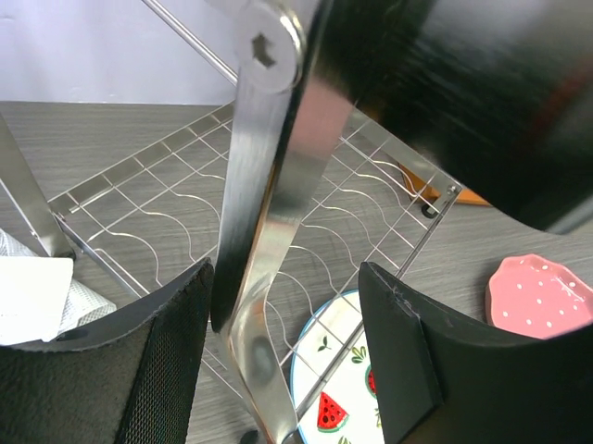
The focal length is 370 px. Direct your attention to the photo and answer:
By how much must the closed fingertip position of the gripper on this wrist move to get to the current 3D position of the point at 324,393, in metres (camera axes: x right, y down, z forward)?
(0.030, 0.147, 0.202)

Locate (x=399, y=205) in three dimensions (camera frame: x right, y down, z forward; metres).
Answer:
(0.145, -0.026, 0.515)

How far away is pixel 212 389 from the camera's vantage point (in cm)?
33.5

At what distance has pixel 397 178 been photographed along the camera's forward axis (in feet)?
1.750

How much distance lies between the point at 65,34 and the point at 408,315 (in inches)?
19.13

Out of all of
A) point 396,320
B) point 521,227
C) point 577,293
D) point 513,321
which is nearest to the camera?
point 396,320

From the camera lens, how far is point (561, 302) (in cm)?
48.8

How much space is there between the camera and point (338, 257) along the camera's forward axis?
1.460 feet

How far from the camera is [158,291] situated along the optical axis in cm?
10.8

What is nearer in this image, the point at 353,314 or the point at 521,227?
the point at 353,314

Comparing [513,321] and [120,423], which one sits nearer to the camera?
[120,423]

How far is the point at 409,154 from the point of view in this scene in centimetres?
49.7

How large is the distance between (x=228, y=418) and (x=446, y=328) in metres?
0.305

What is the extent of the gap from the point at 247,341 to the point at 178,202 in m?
0.288

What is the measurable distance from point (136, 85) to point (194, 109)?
8.0cm

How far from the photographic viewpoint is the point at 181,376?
0.338 feet

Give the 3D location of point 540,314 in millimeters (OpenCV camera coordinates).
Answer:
(316, 117, 468)

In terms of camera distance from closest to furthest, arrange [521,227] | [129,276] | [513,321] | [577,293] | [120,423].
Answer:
[120,423] → [129,276] → [513,321] → [577,293] → [521,227]

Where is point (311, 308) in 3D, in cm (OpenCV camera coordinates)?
(1.6, 9.3, 40.0)

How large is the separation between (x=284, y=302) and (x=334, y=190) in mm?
171

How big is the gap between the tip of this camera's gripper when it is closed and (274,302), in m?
0.255

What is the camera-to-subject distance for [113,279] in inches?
14.10

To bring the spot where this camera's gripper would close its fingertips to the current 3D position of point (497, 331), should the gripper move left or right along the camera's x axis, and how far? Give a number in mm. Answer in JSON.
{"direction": "right", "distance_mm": 47}

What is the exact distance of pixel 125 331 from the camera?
77 mm

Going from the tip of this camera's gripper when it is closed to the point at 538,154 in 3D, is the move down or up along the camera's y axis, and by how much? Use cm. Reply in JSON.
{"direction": "up", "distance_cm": 2.8}

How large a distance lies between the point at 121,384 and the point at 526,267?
0.560 metres

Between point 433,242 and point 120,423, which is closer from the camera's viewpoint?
point 120,423
